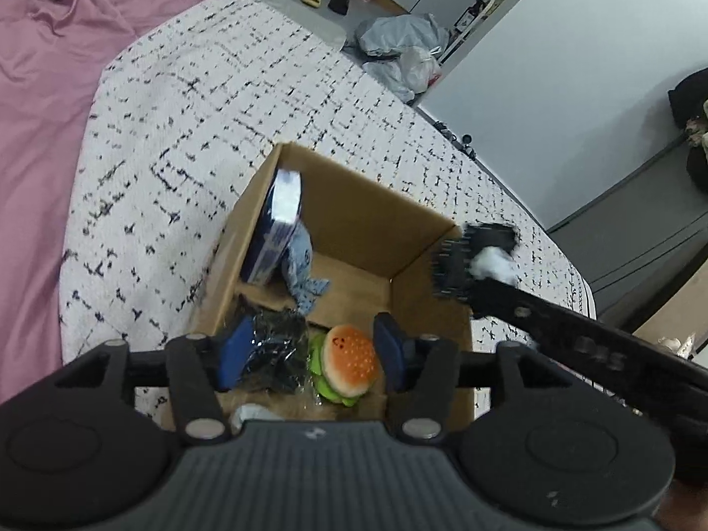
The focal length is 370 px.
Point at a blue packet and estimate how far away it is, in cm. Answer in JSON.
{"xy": [276, 228], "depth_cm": 22.2}
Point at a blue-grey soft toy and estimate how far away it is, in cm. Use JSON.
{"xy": [304, 263], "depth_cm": 25.9}
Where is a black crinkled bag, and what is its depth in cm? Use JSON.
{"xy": [273, 348], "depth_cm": 21.5}
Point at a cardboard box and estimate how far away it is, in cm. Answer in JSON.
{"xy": [369, 220], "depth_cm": 27.6}
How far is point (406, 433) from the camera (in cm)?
5.9
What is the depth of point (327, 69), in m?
0.496
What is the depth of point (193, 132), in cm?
31.4
